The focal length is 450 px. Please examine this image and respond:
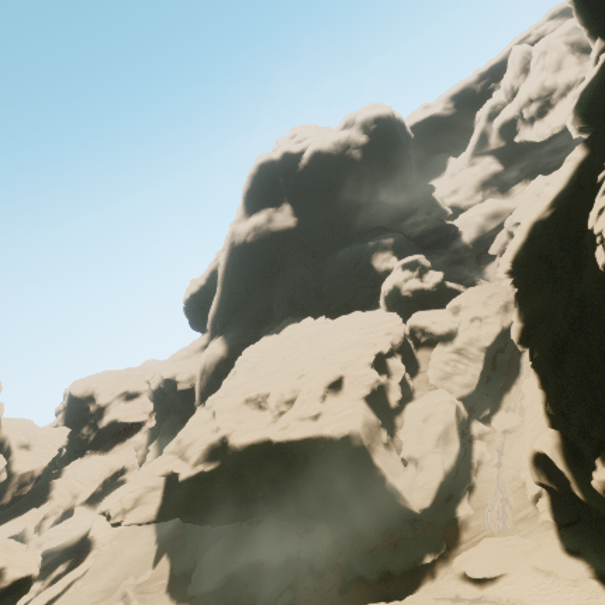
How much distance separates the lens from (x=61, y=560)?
239 ft

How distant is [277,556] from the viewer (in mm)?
46968

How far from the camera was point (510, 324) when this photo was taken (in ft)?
159

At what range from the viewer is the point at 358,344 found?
1913 inches

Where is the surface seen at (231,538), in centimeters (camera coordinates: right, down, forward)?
(-803, 2758, 5579)

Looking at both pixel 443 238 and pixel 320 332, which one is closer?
pixel 320 332

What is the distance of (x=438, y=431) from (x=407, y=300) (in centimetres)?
2197

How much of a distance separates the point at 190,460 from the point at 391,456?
20.0 m

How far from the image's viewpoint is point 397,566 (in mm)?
34786

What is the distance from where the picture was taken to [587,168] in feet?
68.2

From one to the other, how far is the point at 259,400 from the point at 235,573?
727 inches

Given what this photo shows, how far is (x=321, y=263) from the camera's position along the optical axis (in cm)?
7670

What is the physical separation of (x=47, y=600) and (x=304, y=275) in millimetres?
56888

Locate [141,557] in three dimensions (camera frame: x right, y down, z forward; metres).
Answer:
(-22.11, 35.50, 67.55)

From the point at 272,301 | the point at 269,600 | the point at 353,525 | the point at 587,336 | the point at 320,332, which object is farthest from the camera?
the point at 272,301

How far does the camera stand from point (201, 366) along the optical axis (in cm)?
7676

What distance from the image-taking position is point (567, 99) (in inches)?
2557

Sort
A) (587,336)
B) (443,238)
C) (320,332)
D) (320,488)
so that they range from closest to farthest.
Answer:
(587,336) → (320,488) → (320,332) → (443,238)

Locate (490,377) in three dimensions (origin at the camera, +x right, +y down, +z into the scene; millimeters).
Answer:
(19576, 7696, 45587)

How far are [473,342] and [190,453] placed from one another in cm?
3123

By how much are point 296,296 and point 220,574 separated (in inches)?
1487

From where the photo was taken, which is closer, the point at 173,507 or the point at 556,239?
the point at 556,239

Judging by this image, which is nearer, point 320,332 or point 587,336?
point 587,336
